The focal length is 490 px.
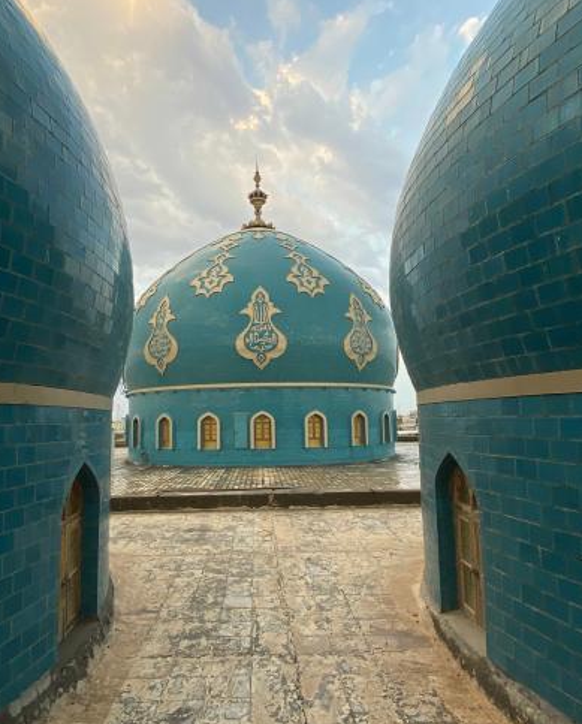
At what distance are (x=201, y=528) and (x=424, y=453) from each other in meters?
7.09

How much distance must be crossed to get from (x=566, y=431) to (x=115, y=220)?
632cm

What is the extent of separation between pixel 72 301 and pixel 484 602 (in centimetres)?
614

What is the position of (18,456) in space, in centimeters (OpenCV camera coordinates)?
(-287, 100, 496)

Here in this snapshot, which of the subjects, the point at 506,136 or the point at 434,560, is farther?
the point at 434,560

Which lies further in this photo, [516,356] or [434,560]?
[434,560]

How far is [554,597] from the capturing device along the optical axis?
4812 millimetres

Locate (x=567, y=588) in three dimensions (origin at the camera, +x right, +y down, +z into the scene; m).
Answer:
(2.59, 2.13, 4.68)

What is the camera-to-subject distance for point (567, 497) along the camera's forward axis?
4723 millimetres

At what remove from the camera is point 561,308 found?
4604 millimetres

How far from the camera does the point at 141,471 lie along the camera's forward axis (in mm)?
21761

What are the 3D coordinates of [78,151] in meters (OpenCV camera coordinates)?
(-2.64, -2.60, 5.98)

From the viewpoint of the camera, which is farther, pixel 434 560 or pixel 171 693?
pixel 434 560

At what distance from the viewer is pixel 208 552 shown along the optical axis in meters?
10.7

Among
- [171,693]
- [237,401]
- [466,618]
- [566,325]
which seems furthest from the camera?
[237,401]

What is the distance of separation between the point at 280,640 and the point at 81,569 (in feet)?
10.0

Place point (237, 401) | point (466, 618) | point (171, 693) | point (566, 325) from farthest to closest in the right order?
point (237, 401)
point (466, 618)
point (171, 693)
point (566, 325)

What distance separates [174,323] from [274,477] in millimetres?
9319

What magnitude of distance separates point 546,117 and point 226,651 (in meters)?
7.24

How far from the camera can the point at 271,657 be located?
640 cm

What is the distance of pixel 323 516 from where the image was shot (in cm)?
1409

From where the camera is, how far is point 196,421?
76.1 ft

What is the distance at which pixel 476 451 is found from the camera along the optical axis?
6110 millimetres
